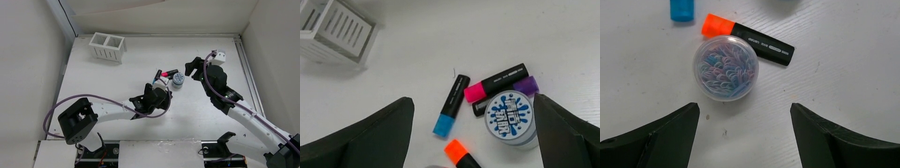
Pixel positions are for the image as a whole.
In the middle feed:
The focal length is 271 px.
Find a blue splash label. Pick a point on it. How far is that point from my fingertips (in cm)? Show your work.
Where the fingertips would meet: pixel (473, 101), depth: about 14.9 cm
Blue splash label: pixel (510, 116), depth: about 32.4 cm
Forward = object depth - fingertip depth = 32.4 - 14.9 = 17.5 cm
Right of the fingertips: about 3.8 cm
Down from the fingertips: about 4.1 cm
Straight-line distance = sqrt(forward^2 + right^2 + down^2) = sqrt(17.5^2 + 3.8^2 + 4.1^2) = 18.4 cm
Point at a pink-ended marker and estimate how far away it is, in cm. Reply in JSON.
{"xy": [495, 82], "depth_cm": 41.4}
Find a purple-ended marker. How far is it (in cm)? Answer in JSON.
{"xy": [526, 85], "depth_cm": 38.9}
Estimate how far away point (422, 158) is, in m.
0.428
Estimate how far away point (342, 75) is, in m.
0.594
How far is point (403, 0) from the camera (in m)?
0.619
